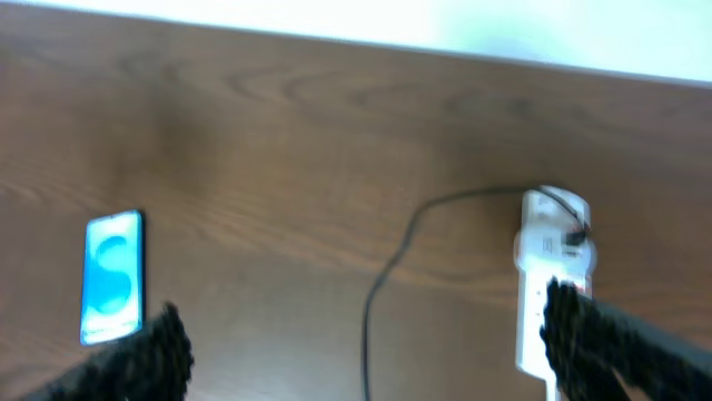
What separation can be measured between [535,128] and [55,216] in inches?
26.39

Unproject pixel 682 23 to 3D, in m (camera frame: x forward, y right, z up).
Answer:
(0.432, 0.398, 0.210)

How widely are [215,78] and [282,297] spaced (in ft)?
1.169

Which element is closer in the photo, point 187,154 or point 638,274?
point 638,274

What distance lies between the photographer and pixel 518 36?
1.621 ft

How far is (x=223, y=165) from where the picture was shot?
0.503 meters

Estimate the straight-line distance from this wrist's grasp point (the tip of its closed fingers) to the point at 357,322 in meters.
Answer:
0.337

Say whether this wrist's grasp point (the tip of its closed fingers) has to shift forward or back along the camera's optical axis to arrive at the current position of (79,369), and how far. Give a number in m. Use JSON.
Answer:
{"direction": "back", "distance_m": 0.029}

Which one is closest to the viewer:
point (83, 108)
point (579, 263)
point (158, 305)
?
point (579, 263)

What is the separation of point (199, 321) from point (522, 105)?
506mm

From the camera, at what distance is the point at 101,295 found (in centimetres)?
44.1

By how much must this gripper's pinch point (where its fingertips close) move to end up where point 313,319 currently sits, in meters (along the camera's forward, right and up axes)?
(0.324, -0.046, -0.105)

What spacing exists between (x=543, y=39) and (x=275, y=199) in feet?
1.391

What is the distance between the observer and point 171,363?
3.51 inches

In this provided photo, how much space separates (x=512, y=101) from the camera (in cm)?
50.2

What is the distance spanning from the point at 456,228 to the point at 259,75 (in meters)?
0.371

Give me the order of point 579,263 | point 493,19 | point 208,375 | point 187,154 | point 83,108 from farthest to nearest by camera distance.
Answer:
point 83,108 → point 187,154 → point 493,19 → point 208,375 → point 579,263

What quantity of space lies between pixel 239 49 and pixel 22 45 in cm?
39.6

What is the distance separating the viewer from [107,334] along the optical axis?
42.4 centimetres

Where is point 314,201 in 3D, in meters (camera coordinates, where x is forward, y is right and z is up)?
(0.473, -0.050, -0.003)

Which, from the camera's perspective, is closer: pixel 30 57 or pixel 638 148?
pixel 638 148

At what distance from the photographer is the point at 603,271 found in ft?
1.347

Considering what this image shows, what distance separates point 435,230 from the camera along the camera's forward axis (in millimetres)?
445

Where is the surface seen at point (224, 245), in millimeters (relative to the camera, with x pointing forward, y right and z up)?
(460, -164, -60)

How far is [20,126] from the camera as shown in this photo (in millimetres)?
559

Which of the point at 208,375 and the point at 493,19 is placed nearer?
the point at 208,375

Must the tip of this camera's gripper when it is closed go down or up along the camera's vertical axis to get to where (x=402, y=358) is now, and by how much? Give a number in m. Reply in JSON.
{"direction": "down", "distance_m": 0.141}
